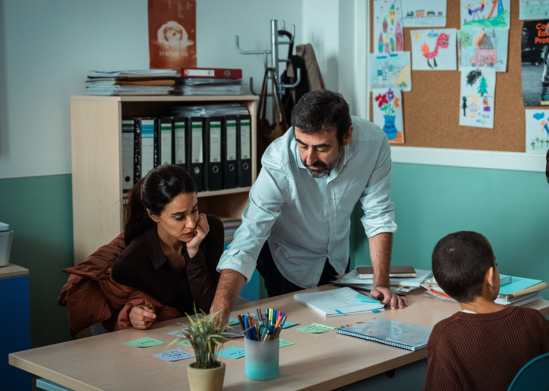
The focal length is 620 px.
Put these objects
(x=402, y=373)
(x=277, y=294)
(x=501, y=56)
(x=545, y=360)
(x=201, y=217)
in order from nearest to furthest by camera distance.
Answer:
(x=545, y=360) < (x=402, y=373) < (x=201, y=217) < (x=277, y=294) < (x=501, y=56)

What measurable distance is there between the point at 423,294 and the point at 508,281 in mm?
289

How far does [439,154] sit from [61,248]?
1977 mm

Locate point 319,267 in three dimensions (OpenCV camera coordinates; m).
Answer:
(0.17, 0.27, 2.38)

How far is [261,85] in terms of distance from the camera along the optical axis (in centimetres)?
364

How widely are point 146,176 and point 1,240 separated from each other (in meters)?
0.75

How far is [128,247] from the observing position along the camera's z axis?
2.01m

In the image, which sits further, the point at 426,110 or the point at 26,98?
the point at 426,110

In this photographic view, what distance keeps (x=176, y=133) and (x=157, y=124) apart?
0.11 meters

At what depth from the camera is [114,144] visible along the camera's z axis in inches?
106

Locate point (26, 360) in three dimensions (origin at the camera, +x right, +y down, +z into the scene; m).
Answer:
(-0.61, 0.41, 1.52)

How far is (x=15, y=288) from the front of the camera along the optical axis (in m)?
2.38

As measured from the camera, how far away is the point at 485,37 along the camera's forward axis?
120 inches

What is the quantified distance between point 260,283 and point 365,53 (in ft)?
4.84

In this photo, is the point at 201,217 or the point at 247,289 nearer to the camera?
the point at 201,217

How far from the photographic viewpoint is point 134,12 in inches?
121

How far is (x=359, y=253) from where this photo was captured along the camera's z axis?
3768 millimetres

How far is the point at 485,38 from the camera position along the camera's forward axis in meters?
3.05

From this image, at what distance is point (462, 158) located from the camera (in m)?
3.19

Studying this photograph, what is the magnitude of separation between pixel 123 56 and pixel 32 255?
3.46 feet

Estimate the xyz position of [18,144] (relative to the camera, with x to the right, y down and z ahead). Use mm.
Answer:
(-1143, -226, 2760)

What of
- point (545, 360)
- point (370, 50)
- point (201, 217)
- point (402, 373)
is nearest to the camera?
point (545, 360)

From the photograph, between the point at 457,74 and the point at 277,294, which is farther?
the point at 457,74
